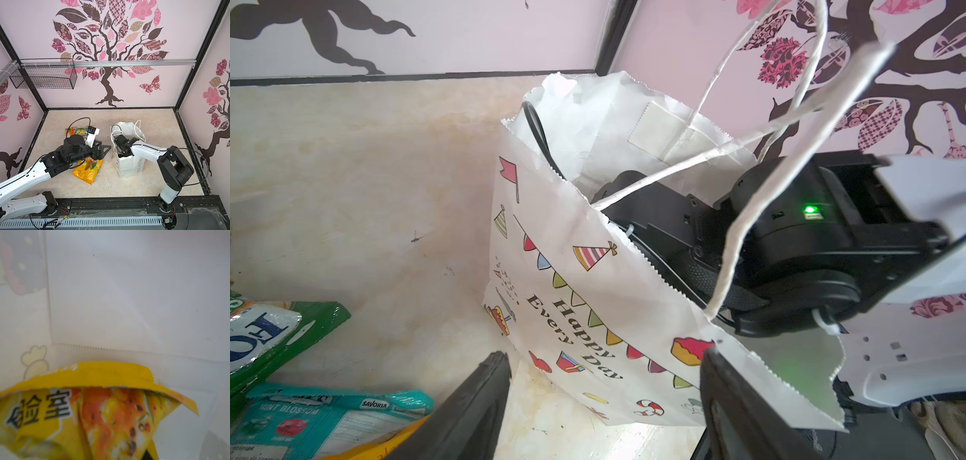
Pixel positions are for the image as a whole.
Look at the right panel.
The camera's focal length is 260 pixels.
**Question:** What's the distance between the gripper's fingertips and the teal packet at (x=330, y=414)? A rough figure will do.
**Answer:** 27 cm.

